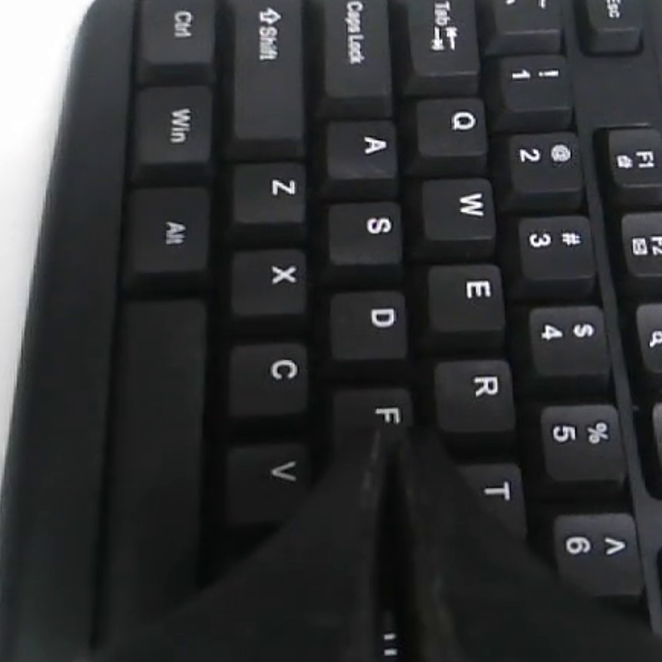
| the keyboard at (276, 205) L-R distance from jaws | left: 2.2 centimetres |
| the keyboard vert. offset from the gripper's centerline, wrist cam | up: 4.1 centimetres |
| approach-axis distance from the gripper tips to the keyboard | 4.8 centimetres |
